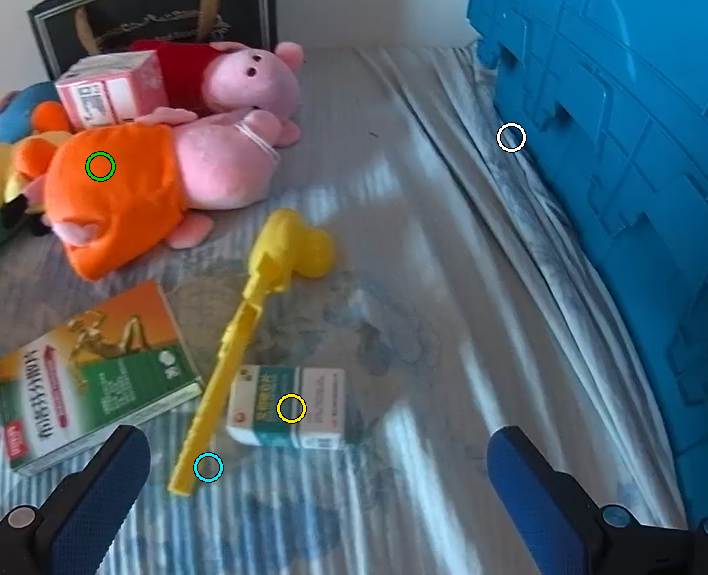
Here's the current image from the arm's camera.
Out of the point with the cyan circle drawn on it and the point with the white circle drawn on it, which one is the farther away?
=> The point with the white circle drawn on it
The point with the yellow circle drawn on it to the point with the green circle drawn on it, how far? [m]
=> 0.203 m
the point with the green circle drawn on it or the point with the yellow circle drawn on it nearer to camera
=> The point with the yellow circle drawn on it
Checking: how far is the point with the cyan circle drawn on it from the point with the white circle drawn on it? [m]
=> 0.402 m
